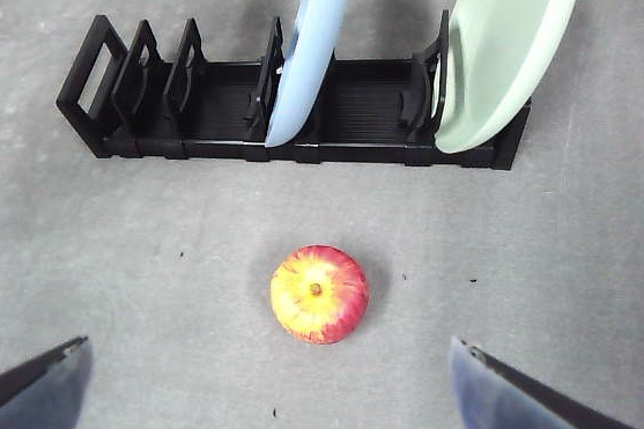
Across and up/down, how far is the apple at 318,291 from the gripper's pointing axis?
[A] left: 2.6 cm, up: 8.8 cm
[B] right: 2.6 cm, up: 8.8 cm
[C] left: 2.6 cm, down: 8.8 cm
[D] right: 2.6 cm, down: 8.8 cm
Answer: [D] right: 2.6 cm, down: 8.8 cm
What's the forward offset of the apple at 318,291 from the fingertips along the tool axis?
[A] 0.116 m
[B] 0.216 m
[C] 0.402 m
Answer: [B] 0.216 m
